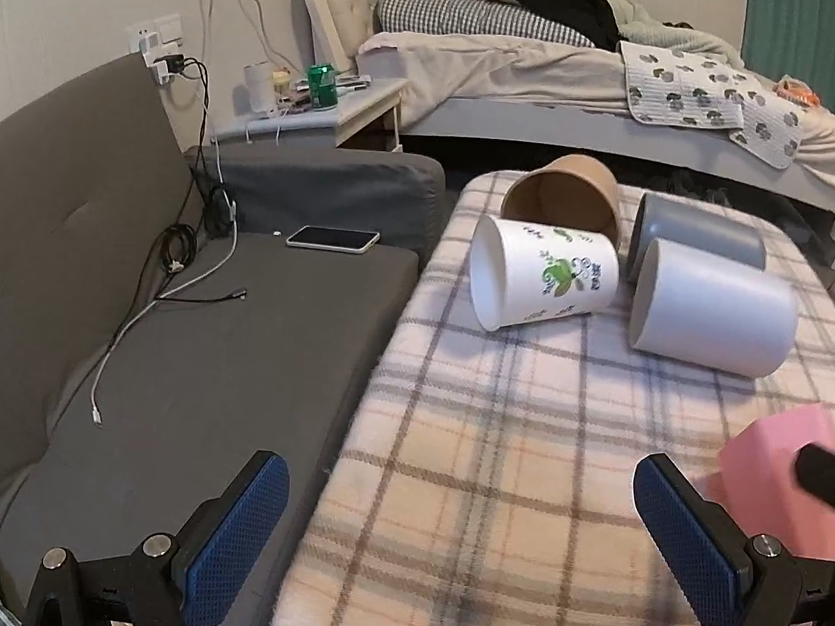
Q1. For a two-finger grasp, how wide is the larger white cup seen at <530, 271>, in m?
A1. 0.058m

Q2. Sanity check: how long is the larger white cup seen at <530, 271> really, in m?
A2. 0.096m

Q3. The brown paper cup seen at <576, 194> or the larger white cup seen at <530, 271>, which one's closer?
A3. the larger white cup

